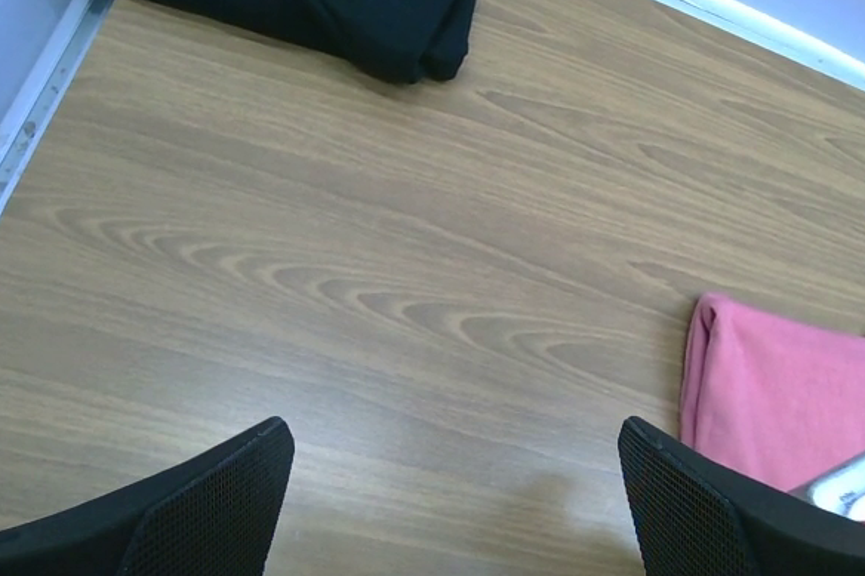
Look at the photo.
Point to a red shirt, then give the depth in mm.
(799, 404), 372 mm

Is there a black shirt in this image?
Yep.

